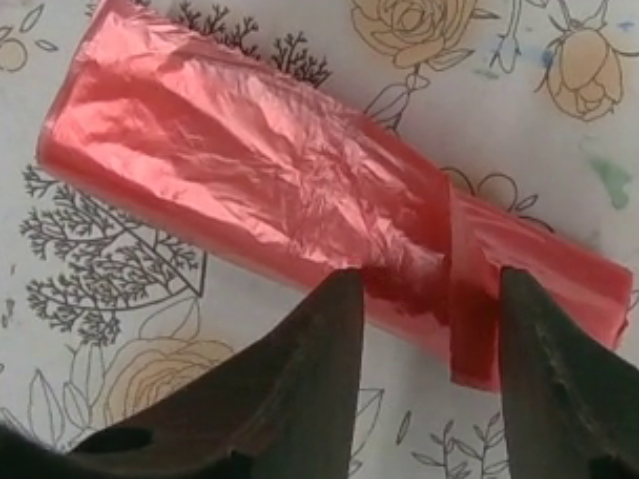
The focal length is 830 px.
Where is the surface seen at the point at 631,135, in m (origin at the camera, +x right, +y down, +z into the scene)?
(0.066, -0.022, 0.168)

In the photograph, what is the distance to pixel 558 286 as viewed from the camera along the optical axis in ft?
0.51

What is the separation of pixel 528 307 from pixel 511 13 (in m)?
0.08

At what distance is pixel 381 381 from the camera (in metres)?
0.18

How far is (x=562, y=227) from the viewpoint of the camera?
0.17 metres

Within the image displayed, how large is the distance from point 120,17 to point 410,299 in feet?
0.26

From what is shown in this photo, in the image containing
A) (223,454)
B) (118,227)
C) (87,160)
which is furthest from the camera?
(118,227)

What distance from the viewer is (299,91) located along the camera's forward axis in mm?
157

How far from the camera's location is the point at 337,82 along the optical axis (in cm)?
17.8

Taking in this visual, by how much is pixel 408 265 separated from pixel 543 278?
1.02 inches

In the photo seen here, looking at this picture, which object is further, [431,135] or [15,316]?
[15,316]

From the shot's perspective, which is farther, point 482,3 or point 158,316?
point 158,316

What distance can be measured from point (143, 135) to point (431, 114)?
0.06m

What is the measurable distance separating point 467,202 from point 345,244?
25mm

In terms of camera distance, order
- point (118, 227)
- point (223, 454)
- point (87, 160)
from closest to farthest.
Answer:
1. point (223, 454)
2. point (87, 160)
3. point (118, 227)

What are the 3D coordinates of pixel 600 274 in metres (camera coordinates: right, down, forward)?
(0.054, 0.007, 0.156)

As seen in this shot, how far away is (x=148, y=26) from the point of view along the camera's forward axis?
6.40 inches

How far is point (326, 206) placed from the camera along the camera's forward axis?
0.16 meters

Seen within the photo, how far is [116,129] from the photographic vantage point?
165mm

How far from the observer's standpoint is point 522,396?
0.11 metres

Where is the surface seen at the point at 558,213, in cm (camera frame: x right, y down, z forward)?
(5.1, -0.6, 17.3)

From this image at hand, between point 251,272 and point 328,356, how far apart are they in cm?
8.0
